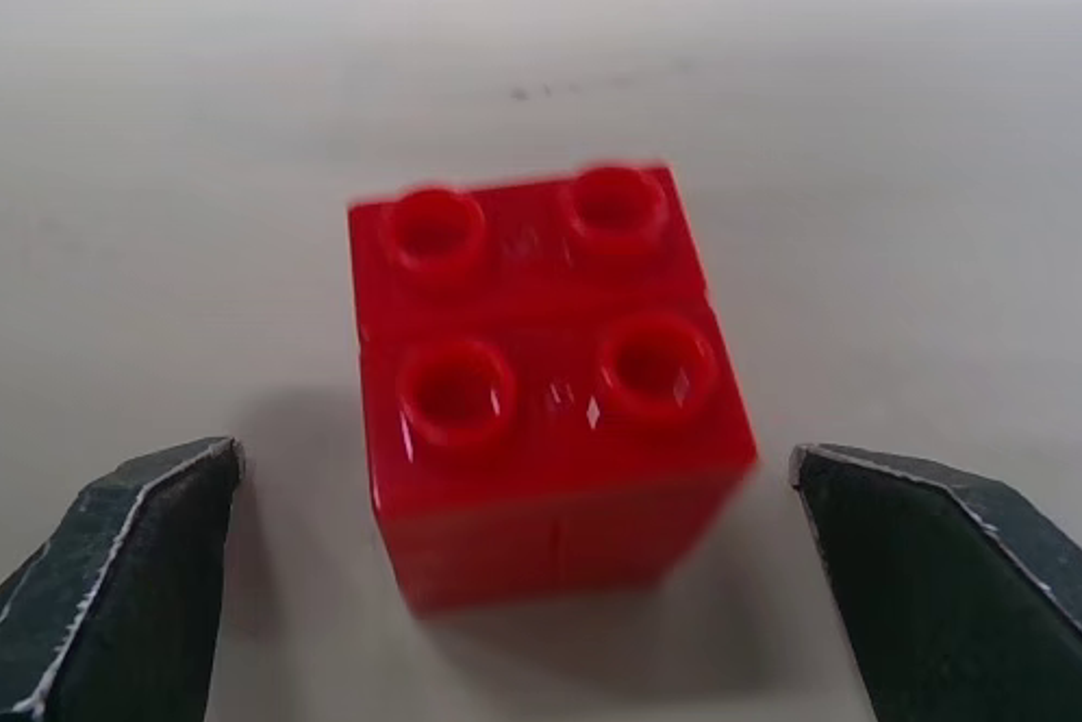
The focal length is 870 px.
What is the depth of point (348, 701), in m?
0.094
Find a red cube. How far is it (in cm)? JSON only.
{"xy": [559, 429], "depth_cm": 7.8}
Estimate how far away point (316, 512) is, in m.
0.102
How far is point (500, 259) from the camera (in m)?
0.087
